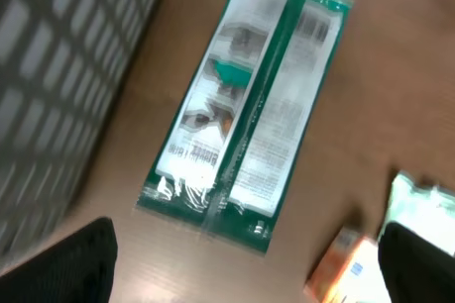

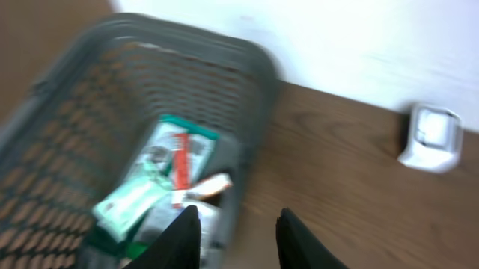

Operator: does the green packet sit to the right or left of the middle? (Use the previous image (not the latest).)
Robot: right
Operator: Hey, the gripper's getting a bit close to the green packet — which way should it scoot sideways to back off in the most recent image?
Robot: right
